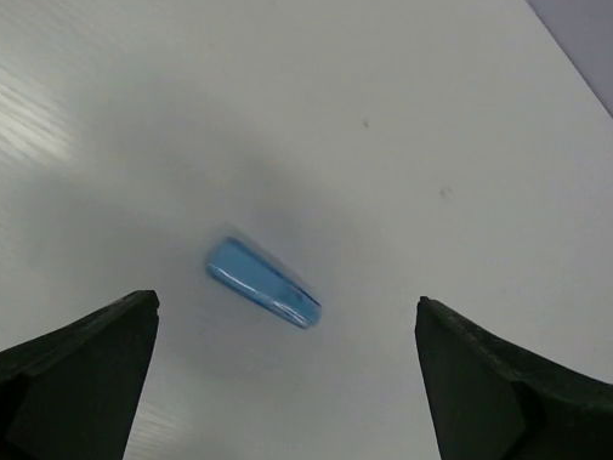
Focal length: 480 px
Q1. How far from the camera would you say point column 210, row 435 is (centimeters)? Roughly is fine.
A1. Roughly 30 cm from the viewpoint.

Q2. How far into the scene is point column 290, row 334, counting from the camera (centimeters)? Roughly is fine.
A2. 31 cm.

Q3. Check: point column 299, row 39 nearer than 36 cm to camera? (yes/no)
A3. yes

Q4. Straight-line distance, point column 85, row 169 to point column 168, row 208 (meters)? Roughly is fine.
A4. roughly 0.05 m

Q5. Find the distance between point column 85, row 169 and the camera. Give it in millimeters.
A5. About 248 mm from the camera.

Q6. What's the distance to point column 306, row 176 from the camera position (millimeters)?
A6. 298 mm, roughly.

